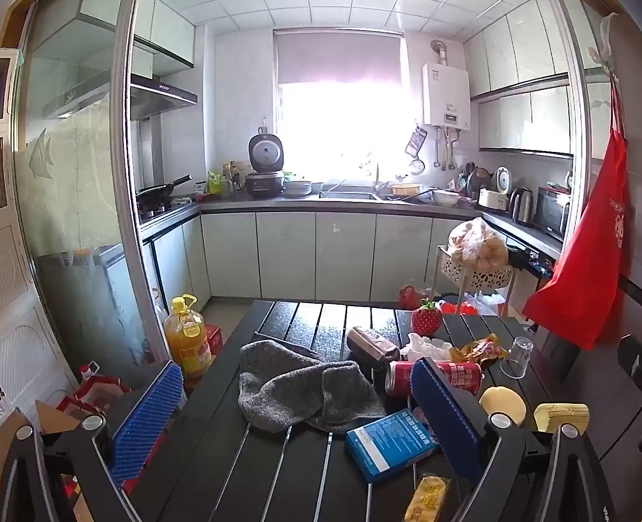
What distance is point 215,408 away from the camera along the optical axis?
381 millimetres

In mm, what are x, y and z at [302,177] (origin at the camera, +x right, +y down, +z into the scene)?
(-139, -650, 2140)

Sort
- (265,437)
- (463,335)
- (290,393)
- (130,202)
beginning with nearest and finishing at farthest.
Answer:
(265,437) → (290,393) → (463,335) → (130,202)

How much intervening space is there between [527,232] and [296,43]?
2246mm

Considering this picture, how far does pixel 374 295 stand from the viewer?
200.6 centimetres

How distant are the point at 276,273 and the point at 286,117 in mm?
1274

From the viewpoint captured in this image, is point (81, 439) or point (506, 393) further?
point (506, 393)

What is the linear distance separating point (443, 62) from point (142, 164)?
2.599 m

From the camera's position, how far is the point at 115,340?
0.931 meters

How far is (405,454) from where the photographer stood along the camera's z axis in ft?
0.938

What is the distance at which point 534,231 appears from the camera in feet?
4.303

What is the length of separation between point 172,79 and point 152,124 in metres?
0.419

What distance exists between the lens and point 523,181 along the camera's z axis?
1.746 metres

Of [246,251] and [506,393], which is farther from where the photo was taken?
[246,251]

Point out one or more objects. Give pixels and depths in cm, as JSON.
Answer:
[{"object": "oil bottle", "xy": [188, 339], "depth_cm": 94.5}, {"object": "grey cloth", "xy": [306, 390], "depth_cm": 39.6}, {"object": "can", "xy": [463, 376], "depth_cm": 38.4}]

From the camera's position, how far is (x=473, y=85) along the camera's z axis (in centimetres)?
184.3

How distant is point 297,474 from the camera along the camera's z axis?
28.4cm

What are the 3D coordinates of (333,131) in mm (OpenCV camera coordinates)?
(119, -1052, 2146)
